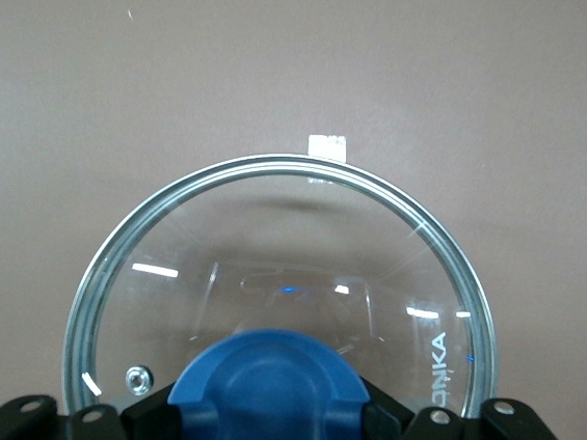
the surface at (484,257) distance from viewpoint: 26 cm
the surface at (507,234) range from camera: 26 cm
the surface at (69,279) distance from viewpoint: 27 cm
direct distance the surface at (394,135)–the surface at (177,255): 16 cm
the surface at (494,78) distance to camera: 25 cm
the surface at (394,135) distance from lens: 26 cm
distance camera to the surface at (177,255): 26 cm
